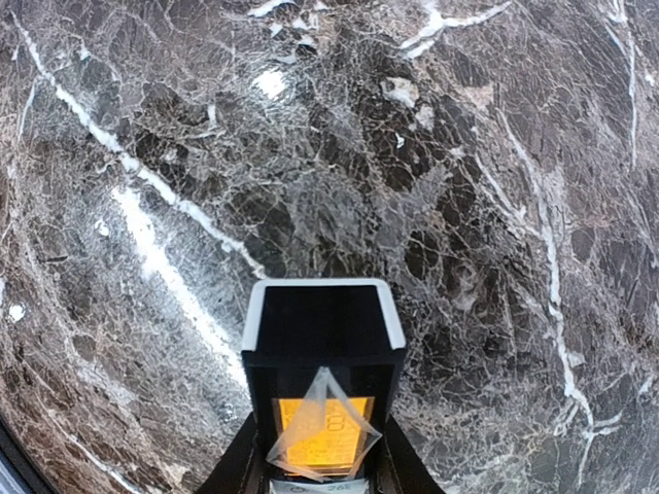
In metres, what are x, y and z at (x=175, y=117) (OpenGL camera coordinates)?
(-0.065, 0.059, -0.143)

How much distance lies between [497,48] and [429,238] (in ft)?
0.32

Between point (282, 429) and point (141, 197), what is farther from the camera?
point (141, 197)

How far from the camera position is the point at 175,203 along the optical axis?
0.479 feet

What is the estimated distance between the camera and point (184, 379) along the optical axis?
0.15m

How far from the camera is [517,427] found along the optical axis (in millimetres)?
146

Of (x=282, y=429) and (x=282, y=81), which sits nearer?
(x=282, y=429)

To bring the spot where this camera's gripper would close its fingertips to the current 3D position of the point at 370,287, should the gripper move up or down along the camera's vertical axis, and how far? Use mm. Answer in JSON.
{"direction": "up", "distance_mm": 44}

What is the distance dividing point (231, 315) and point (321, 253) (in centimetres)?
4.8

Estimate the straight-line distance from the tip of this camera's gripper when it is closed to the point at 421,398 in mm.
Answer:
73

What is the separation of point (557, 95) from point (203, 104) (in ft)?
0.55

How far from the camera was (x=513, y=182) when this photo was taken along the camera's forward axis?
0.14 meters

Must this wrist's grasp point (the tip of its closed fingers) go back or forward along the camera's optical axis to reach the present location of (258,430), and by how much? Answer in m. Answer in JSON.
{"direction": "back", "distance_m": 0.023}

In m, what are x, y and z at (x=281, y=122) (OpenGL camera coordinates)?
(-0.016, 0.052, -0.141)

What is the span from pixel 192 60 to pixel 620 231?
227mm

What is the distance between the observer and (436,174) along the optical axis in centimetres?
13.9

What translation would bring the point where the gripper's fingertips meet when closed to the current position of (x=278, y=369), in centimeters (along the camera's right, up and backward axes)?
(-0.8, 3.0, 3.4)

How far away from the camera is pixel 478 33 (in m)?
0.13

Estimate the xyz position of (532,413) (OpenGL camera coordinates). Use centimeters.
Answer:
(10.9, -8.5, -14.5)

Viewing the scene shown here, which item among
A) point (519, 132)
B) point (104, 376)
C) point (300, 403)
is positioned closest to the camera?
point (300, 403)

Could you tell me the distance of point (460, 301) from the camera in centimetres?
14.3

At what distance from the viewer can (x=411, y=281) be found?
14.3 cm

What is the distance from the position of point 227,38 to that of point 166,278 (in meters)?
0.11

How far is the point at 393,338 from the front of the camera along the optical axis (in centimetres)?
6.3

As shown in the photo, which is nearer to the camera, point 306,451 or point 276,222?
point 306,451

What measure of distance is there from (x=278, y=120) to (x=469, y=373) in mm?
140

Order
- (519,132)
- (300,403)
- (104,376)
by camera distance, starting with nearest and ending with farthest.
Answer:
1. (300,403)
2. (519,132)
3. (104,376)
